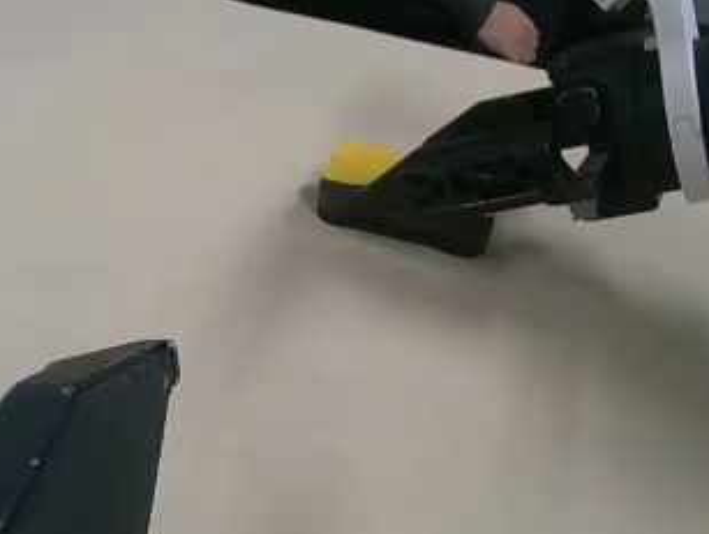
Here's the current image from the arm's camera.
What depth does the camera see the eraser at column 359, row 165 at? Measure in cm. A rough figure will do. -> Close to 40 cm.
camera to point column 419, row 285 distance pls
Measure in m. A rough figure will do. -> It's roughly 0.37 m from the lens.
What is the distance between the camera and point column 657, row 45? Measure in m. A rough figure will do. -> It's about 0.30 m away.
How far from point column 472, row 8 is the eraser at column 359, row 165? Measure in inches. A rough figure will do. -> Somewhere around 27 in.
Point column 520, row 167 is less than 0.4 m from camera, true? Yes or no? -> yes
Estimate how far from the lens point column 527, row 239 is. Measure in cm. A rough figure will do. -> I'd say 41 cm.
